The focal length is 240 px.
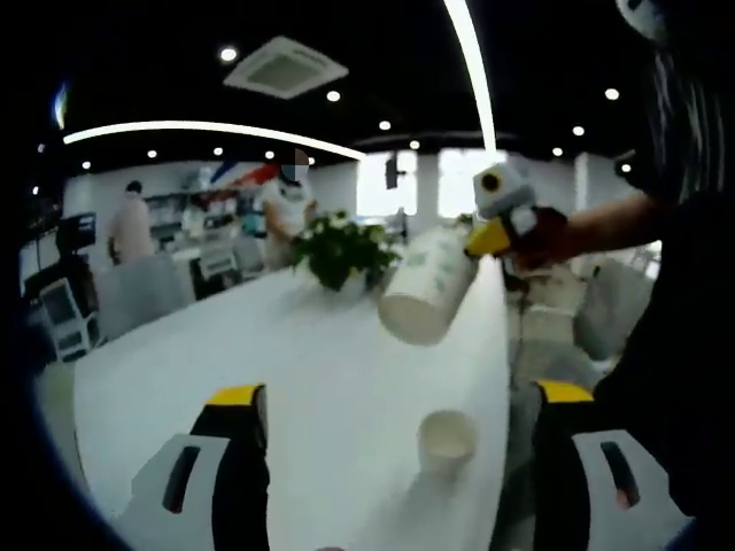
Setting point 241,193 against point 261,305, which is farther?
point 241,193

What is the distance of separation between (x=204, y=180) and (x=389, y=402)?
5.42 m

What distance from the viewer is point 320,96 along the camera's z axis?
2976 mm

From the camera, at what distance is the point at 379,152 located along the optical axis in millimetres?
5539

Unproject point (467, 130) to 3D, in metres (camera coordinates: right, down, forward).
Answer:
(1.501, -3.004, 4.006)

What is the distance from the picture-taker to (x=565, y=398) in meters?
0.07

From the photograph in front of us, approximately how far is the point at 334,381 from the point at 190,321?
0.65 metres

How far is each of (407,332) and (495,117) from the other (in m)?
4.77

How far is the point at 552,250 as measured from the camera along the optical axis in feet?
0.86

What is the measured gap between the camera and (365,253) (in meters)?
0.84

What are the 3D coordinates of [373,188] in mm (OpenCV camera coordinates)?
(-454, -2311, 5762)

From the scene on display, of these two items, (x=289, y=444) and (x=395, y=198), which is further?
(x=395, y=198)

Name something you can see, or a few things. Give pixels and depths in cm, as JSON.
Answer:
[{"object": "white table", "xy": [288, 366], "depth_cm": 51.0}]

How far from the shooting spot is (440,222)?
5.37m

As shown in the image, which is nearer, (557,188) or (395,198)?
(557,188)

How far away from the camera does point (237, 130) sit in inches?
105.17

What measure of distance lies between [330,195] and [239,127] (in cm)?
361.8

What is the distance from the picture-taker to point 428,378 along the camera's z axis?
1.598ft
